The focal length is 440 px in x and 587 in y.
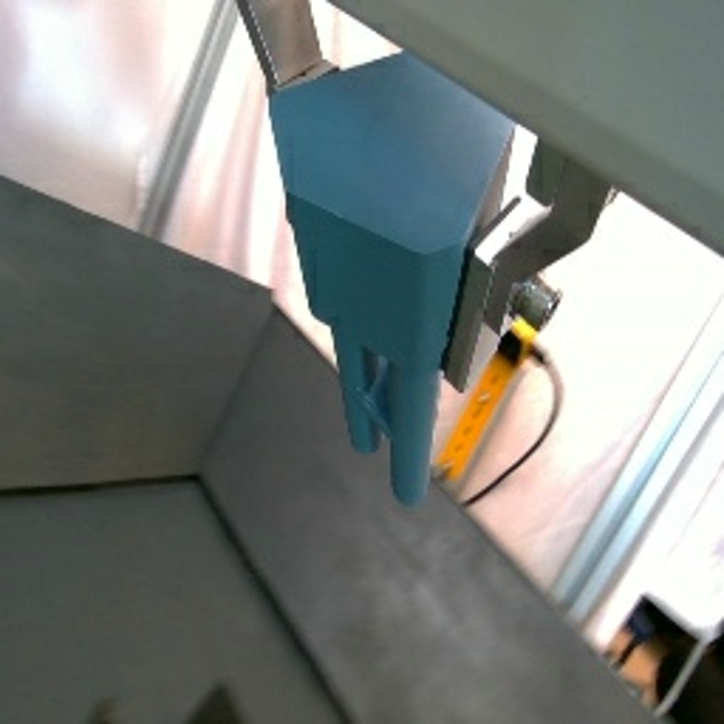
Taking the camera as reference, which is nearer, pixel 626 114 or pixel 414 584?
pixel 626 114

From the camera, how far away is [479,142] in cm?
11.7

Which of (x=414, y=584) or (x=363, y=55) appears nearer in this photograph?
(x=414, y=584)

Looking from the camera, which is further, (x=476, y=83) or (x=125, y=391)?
(x=125, y=391)

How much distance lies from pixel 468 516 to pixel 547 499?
0.385 ft

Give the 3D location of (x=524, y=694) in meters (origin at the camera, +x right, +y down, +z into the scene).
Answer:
(0.158, 0.227, 0.404)

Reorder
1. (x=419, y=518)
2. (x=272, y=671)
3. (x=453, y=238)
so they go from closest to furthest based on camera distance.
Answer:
1. (x=453, y=238)
2. (x=272, y=671)
3. (x=419, y=518)

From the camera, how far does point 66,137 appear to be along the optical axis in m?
0.87

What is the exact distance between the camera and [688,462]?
458mm

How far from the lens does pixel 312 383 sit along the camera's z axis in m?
0.59

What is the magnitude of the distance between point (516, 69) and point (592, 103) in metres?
0.01

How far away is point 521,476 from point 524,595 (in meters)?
0.13

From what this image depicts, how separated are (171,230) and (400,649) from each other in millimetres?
845

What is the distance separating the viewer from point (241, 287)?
0.62 meters

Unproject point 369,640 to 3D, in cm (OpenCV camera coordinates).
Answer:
(1.5, 20.1, 42.8)

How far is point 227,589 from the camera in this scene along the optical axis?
0.44 meters

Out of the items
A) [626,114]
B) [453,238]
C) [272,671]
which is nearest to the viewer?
[626,114]

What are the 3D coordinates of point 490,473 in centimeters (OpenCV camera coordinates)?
(17.9, 10.6, 57.7)

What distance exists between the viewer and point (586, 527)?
0.51m

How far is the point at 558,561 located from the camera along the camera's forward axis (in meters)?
0.52

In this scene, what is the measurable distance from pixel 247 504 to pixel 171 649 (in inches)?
6.30

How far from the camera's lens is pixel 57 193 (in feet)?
2.92

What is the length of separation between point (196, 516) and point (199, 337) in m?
0.16
